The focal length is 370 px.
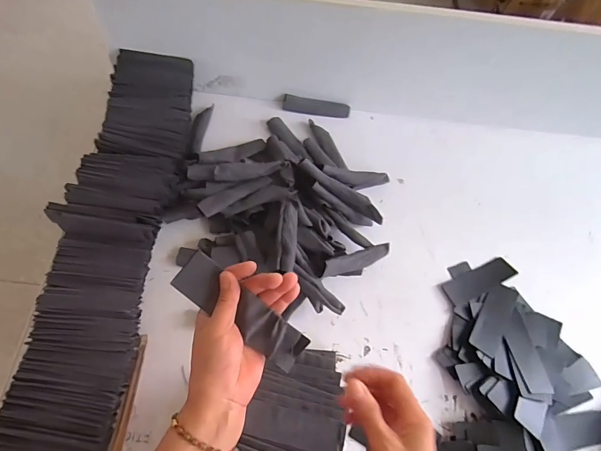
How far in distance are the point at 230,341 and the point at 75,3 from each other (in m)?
2.469

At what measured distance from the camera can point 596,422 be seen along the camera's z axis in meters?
0.661

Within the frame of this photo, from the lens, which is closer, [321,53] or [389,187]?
[389,187]

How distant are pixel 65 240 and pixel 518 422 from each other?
797 millimetres

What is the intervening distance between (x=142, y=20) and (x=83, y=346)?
2.508 feet

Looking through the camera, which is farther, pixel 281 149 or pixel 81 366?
pixel 281 149

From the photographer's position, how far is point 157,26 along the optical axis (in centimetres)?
88.0

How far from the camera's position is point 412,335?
2.201 ft

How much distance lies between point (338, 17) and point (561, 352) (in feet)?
2.888

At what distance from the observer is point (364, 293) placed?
2.266ft

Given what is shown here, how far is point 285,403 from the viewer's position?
20.40 inches

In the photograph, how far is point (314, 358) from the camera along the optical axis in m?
0.599

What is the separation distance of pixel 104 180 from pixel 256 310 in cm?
44.2

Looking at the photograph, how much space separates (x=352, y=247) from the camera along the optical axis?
69.2 centimetres

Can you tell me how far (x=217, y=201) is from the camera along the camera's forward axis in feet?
2.150

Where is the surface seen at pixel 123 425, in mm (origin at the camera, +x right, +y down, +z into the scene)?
(-271, 304, 534)

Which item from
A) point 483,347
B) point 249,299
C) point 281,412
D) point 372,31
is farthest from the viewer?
point 372,31

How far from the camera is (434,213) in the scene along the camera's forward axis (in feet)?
2.616

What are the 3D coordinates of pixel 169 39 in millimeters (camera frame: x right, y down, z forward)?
(-335, -477, 908)

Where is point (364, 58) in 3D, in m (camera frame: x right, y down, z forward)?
(0.167, -0.445, 0.993)

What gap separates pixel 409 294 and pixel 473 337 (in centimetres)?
12.4

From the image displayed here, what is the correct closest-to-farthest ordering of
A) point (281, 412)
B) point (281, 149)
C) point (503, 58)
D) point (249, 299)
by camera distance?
point (249, 299) < point (281, 412) < point (281, 149) < point (503, 58)

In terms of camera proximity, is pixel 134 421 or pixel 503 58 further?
pixel 503 58
